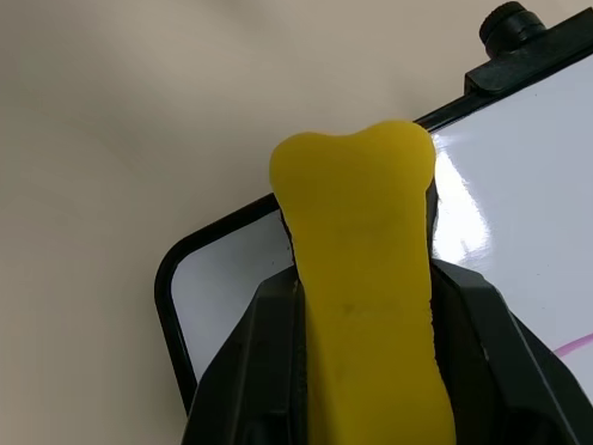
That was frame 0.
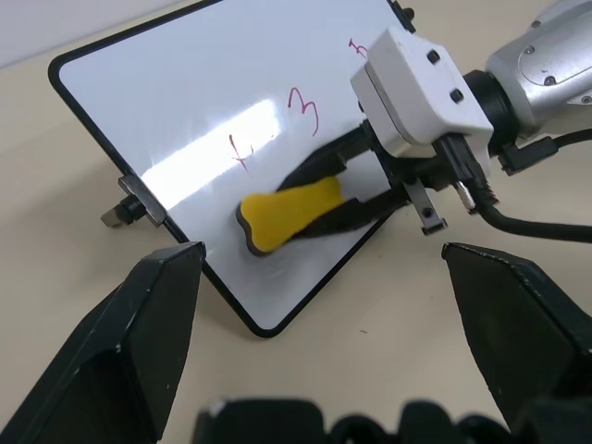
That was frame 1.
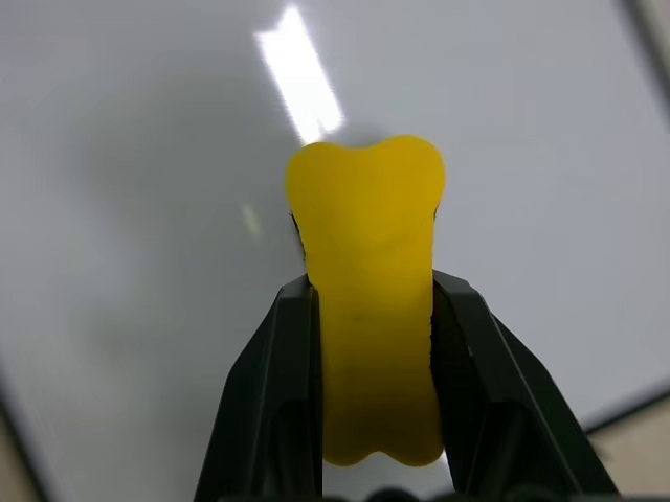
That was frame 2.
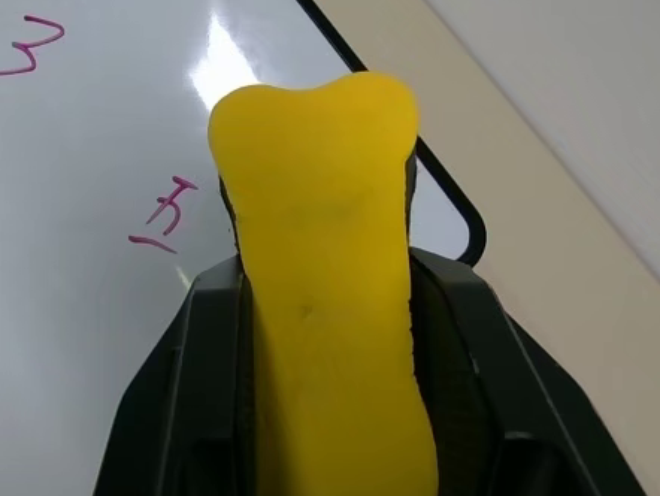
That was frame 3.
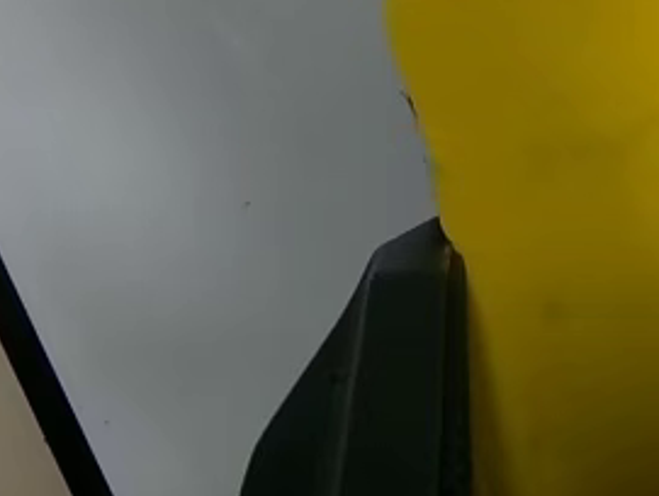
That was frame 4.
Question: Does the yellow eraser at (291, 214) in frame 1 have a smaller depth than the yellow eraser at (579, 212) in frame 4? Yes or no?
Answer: No.

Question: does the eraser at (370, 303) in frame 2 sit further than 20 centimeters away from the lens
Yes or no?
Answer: No.

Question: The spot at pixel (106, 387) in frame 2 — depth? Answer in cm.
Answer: Approx. 11.7 centimeters.

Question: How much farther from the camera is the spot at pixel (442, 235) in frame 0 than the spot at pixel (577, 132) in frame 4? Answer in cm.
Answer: 2.8 centimeters.

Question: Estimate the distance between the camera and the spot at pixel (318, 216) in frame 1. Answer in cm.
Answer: Approx. 19.9 centimeters.

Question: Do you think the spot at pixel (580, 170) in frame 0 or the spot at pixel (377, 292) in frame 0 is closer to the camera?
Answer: The spot at pixel (377, 292) in frame 0.

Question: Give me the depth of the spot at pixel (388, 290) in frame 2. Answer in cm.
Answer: Approx. 8.0 centimeters.

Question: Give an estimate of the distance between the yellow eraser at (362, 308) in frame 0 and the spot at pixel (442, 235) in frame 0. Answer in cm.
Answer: Approx. 3.7 centimeters.

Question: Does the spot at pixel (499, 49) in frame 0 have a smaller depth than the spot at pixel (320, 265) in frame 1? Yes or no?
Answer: Yes.

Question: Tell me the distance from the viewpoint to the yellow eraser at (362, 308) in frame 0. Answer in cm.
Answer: Approx. 8.2 centimeters.

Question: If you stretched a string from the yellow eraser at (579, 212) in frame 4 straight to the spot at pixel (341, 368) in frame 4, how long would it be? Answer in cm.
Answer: Approx. 2.4 centimeters.

